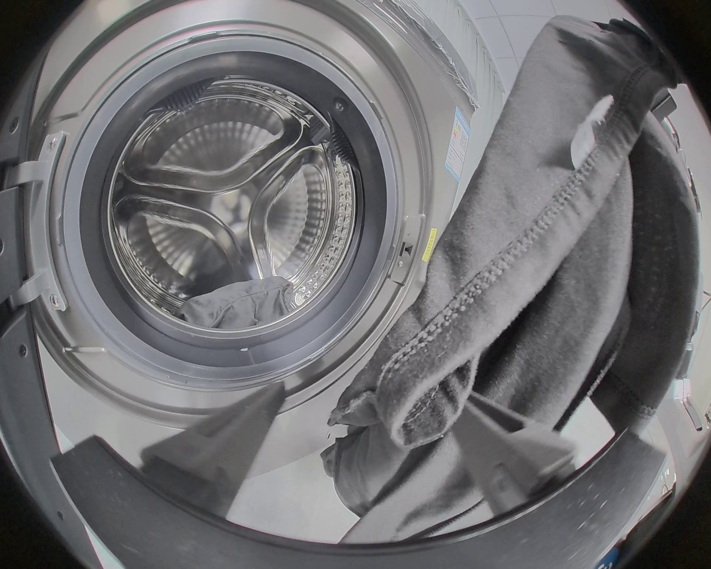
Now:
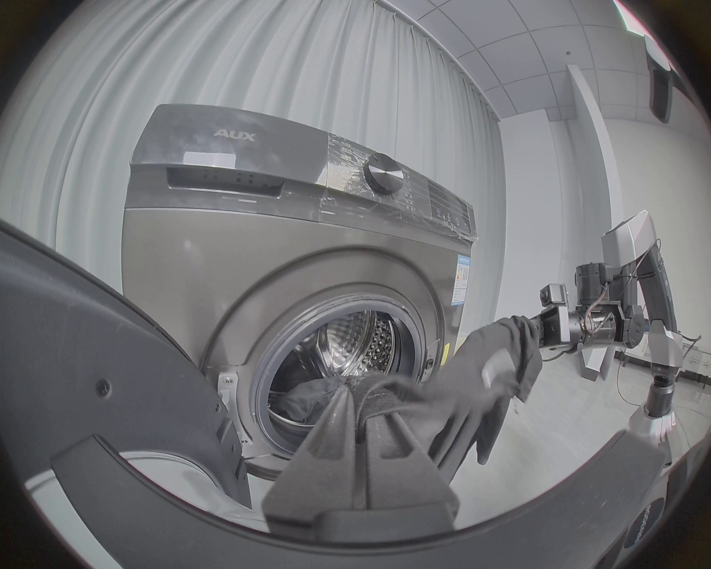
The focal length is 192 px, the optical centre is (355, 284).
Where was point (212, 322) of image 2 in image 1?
out of view
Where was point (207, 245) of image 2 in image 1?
out of view
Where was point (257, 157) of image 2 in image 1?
out of view
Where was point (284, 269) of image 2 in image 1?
out of view
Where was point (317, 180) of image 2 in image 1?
out of view
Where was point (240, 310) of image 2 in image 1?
out of view
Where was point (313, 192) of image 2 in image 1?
out of view
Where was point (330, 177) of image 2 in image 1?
out of view
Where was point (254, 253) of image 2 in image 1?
out of view
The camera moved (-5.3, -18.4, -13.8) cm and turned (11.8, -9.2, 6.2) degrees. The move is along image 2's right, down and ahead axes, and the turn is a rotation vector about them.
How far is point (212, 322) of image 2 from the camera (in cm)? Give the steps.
In image 1: out of view, so can't triangulate
Depth by eye ~ 16.8 cm
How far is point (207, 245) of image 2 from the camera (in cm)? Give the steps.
In image 1: out of view, so can't triangulate
Depth by eye ~ 15.7 cm
